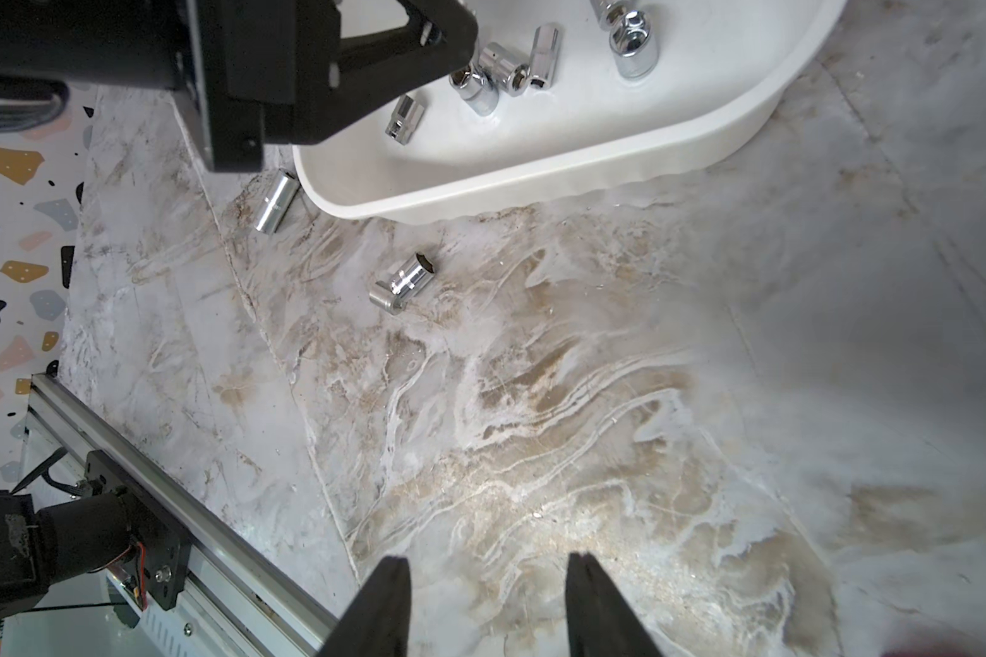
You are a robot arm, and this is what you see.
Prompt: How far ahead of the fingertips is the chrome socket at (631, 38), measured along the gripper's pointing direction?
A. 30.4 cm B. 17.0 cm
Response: B.

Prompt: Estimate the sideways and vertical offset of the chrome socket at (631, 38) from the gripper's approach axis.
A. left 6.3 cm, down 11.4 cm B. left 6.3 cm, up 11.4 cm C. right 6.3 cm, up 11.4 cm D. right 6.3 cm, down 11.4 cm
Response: C.

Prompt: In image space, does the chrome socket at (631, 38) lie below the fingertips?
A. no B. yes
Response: A.

